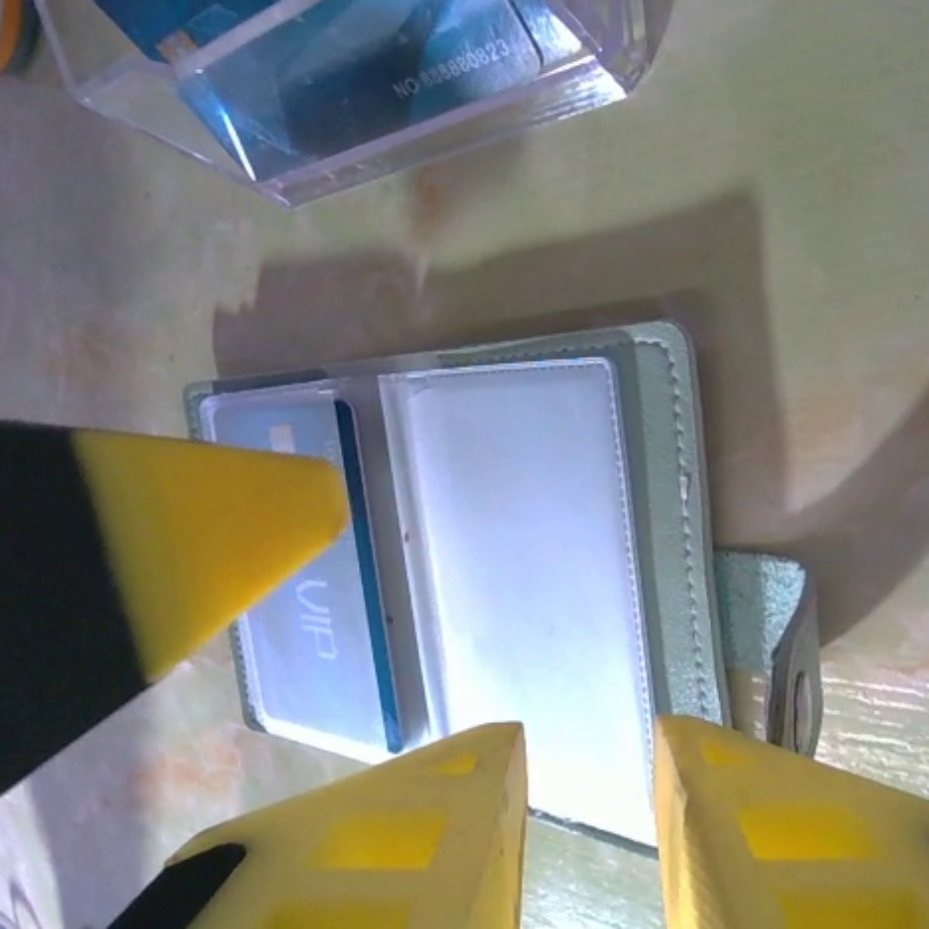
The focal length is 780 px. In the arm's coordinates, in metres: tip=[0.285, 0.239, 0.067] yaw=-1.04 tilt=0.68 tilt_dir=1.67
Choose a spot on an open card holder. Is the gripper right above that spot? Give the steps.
Open card holder: at (530, 572)
Where the gripper would land: (766, 620)
Offset right in the picture: about -0.046 m
Offset up in the picture: about 0.003 m
Picture right, in the arm's axes = (cos(yaw), sin(yaw)) = (cos(-1.04), sin(-1.04)) = (0.506, -0.862)
Picture up, in the arm's axes = (-sin(yaw), cos(yaw)) = (0.862, 0.506)
Move = offset right * picture right + offset up * picture up = -0.046 * (0.506, -0.862) + 0.003 * (0.862, 0.506) = (-0.021, 0.041) m
Target = tip + move = (0.285, 0.239) + (-0.021, 0.041) = (0.264, 0.280) m
Distance to move = sqrt((-0.021)^2 + 0.041^2) = 0.046 m
Lined up (within 0.02 m)? 0.046 >= 0.02, so no
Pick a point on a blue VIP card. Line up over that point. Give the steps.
Blue VIP card: at (300, 642)
Where the gripper would land: (766, 620)
Offset right in the picture: about -0.119 m
Offset up in the picture: about -0.027 m
Picture right, in the arm's axes = (cos(yaw), sin(yaw)) = (cos(-1.04), sin(-1.04)) = (0.506, -0.862)
Picture up, in the arm's axes = (-sin(yaw), cos(yaw)) = (0.862, 0.506)
Move = offset right * picture right + offset up * picture up = -0.119 * (0.506, -0.862) + (-0.027) * (0.862, 0.506) = (-0.083, 0.089) m
Target = tip + move = (0.285, 0.239) + (-0.083, 0.089) = (0.202, 0.328) m
Distance to move = sqrt((-0.083)^2 + 0.089^2) = 0.122 m
Already lined up (within 0.02 m)? 0.122 >= 0.02, so no
